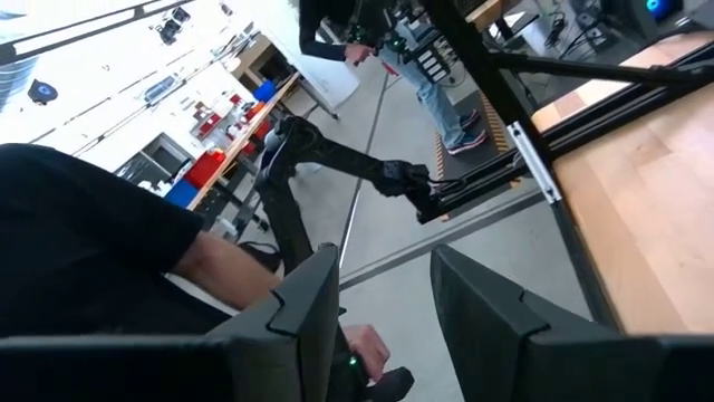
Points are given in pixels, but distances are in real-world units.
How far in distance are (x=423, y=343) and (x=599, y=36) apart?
1.831 meters

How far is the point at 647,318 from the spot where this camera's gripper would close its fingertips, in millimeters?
429

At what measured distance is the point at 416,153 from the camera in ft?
10.311

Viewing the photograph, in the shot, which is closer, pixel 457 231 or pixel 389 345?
pixel 389 345

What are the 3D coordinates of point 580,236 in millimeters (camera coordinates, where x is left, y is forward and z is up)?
(-324, 516, -54)

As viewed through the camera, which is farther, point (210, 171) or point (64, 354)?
point (210, 171)

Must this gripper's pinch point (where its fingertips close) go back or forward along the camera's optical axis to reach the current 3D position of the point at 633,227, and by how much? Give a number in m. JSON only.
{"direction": "forward", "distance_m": 0.360}

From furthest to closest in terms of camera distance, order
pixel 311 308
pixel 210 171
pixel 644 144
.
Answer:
pixel 210 171
pixel 644 144
pixel 311 308

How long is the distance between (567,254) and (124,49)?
5466 mm

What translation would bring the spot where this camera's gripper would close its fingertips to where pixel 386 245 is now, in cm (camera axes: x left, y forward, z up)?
(-20.6, 237.9, -30.1)

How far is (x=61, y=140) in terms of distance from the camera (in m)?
3.854

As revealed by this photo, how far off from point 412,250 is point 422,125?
1.618 meters

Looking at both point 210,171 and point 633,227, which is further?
point 210,171

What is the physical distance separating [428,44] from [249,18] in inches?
185.62

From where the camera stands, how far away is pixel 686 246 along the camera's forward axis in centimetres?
41.0

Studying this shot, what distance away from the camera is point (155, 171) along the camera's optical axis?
393.1 centimetres

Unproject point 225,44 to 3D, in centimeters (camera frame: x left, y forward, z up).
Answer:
(196.4, 548.7, 234.5)

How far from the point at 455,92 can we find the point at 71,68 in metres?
4.222

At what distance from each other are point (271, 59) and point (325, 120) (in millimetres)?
1289

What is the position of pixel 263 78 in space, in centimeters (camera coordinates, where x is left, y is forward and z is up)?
(144.3, 572.5, 189.3)

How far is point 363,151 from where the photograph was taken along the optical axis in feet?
13.416

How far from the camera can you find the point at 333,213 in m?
3.540

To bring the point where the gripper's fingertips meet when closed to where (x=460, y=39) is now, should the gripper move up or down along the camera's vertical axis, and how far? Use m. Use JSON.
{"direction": "up", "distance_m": 0.267}

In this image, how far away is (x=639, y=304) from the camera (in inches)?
15.87

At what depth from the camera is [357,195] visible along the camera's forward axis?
3431 mm

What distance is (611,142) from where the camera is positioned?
0.589m

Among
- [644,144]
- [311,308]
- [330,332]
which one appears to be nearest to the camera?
[311,308]
